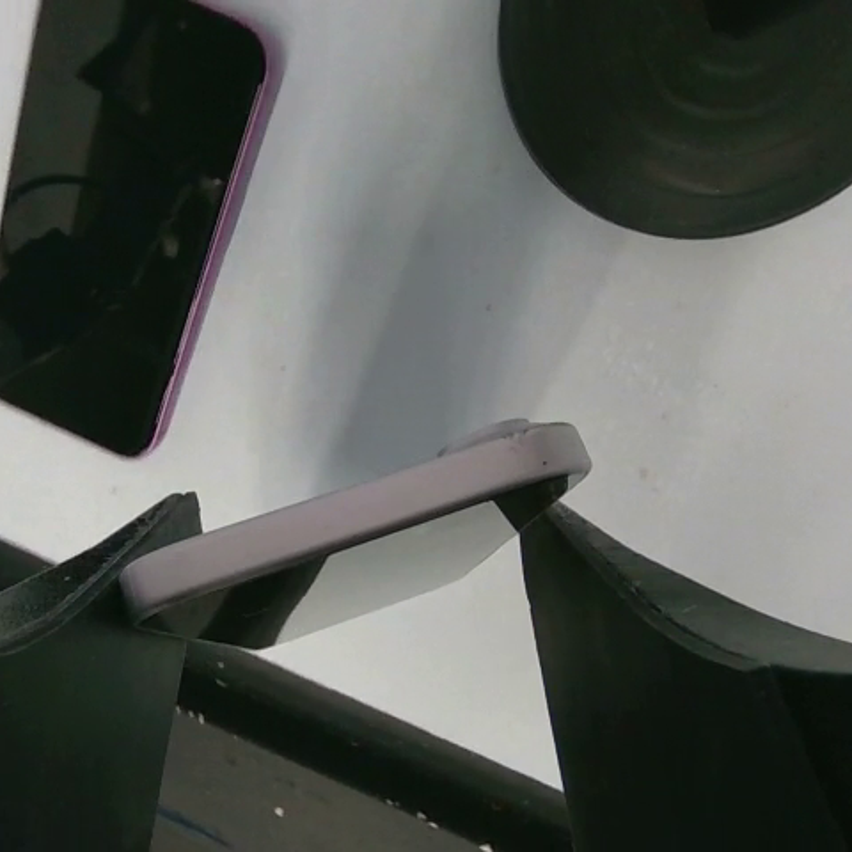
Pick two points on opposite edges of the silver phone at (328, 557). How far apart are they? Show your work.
Physical span ~ 7.1 cm
Edges: (148, 624), (587, 461)
Apparent span = sqrt((587 - 148)**2 + (624 - 461)**2) = 468 px
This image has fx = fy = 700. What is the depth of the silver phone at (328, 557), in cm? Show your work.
Distance from the camera = focal length * physical span / apparent span = 700 * 7.1 / 468 = 10.6 cm
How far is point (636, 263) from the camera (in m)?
0.20
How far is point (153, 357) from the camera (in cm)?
23.2
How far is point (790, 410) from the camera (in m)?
0.21
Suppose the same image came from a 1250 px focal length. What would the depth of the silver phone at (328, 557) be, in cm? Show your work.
Distance from the camera = focal length * physical span / apparent span = 1250 * 7.1 / 468 = 19.0 cm
